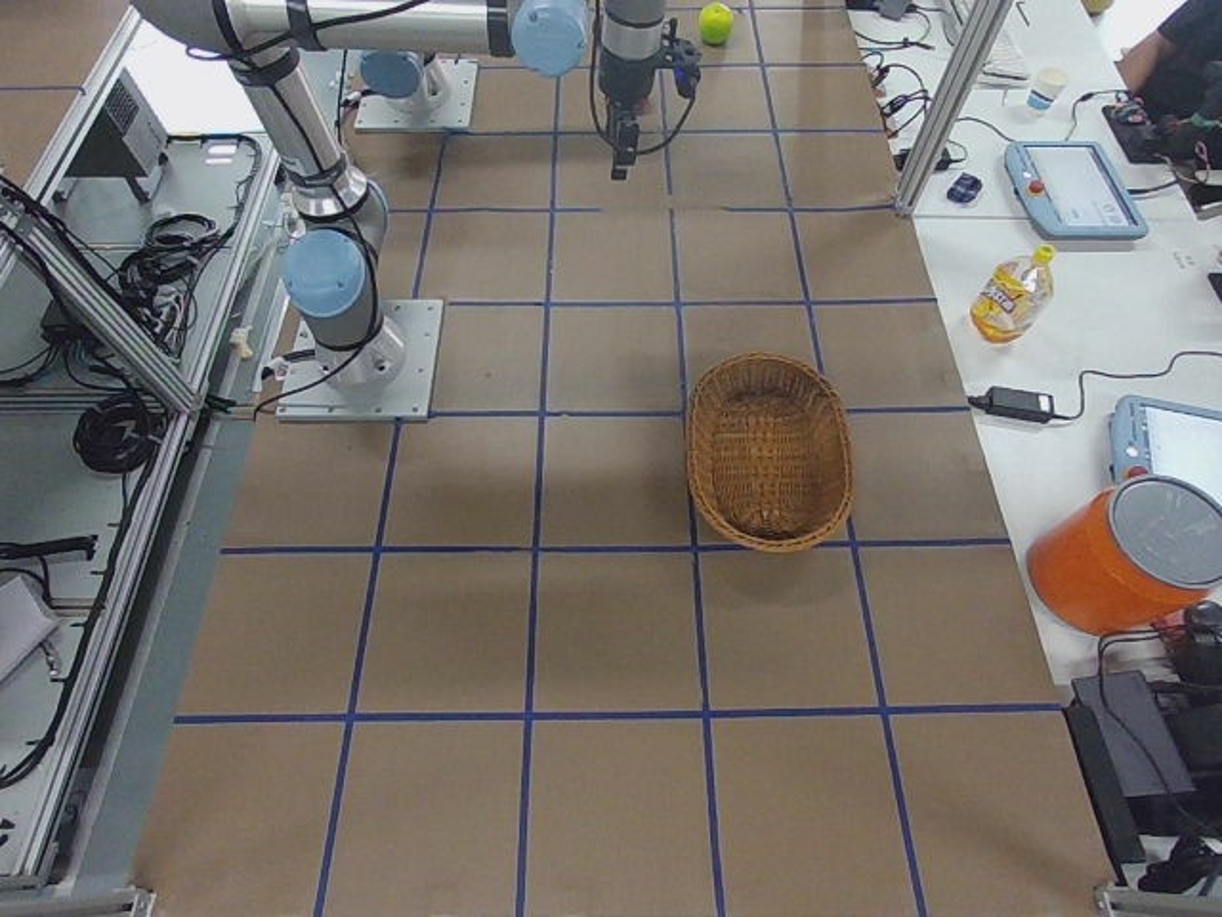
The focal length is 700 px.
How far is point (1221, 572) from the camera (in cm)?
90.9
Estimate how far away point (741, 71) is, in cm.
164.2
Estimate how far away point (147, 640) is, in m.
1.807
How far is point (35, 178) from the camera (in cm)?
143.8
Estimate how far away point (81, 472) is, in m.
1.869
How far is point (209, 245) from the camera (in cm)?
226.4
